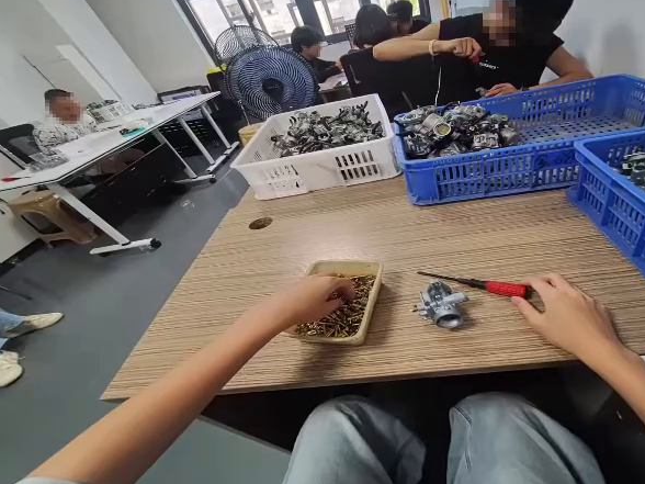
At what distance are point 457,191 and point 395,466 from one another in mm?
659

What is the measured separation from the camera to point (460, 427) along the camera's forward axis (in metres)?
0.60

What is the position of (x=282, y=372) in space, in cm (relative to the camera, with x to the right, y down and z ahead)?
(-4.9, 22.4, 47.8)

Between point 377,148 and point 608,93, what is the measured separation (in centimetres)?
64.7

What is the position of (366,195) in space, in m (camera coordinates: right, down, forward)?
(0.117, -0.159, 0.879)

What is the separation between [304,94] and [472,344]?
1750mm

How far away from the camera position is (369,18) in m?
1.69

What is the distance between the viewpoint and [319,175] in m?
0.90

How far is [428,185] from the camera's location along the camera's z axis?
0.69m

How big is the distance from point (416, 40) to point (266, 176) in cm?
84.5

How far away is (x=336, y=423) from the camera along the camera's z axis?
618 millimetres

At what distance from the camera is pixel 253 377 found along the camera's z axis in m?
0.47

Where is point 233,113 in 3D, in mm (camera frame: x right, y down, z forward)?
(-1011, -1995, 4170)

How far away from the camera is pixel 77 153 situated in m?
2.25

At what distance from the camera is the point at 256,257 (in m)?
0.73

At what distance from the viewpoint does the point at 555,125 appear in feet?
2.86

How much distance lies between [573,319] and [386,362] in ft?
0.79
